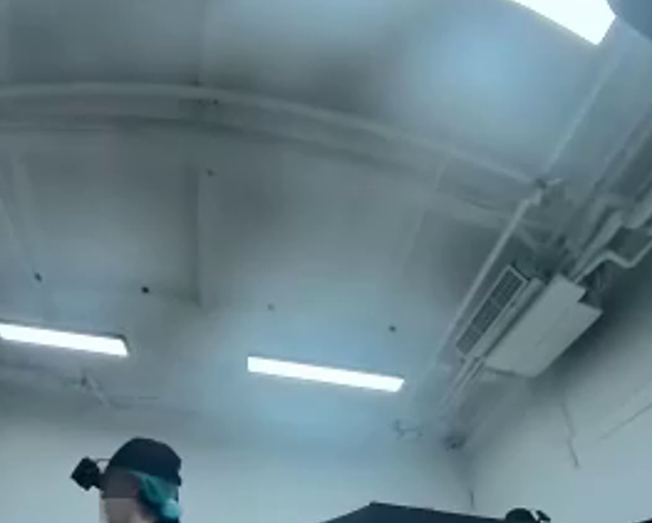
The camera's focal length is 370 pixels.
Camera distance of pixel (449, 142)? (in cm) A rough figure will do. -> 237 cm from the camera.
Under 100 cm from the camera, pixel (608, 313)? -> nope
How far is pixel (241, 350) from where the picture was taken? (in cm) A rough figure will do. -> The depth is 368 cm.
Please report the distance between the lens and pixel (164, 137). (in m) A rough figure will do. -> Close to 2.37 m.
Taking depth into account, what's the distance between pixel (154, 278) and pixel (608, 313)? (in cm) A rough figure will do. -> It comes to 364 cm.
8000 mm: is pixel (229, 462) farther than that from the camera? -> nope
